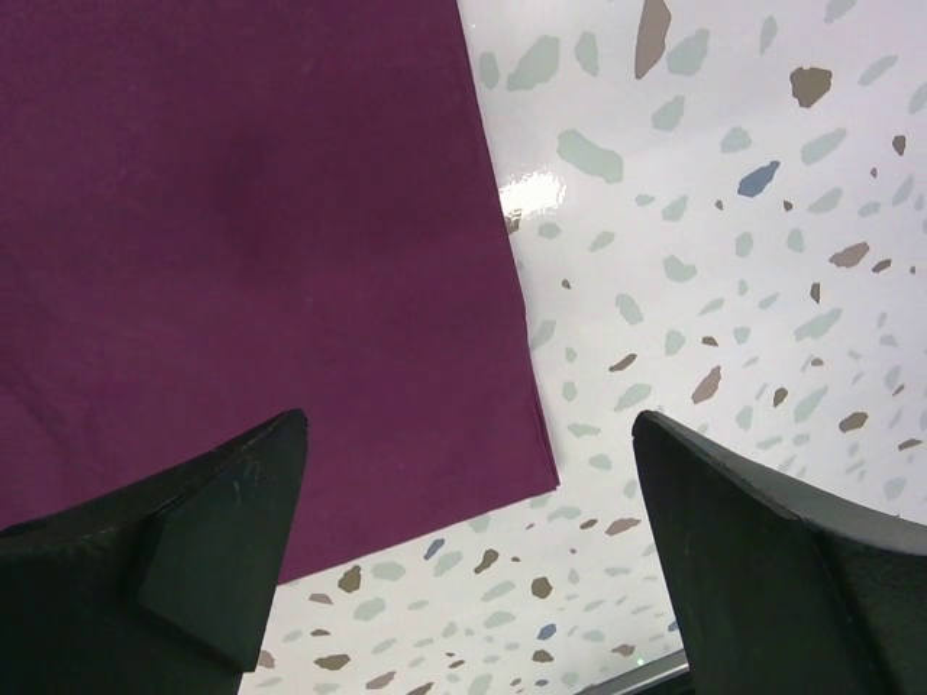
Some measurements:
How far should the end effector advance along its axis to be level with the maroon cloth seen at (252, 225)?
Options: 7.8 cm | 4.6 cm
7.8 cm
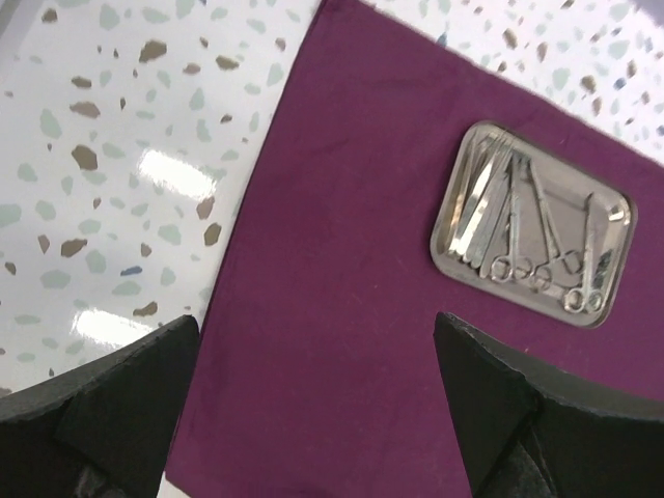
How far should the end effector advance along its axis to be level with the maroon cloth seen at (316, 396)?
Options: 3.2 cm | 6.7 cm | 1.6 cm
6.7 cm
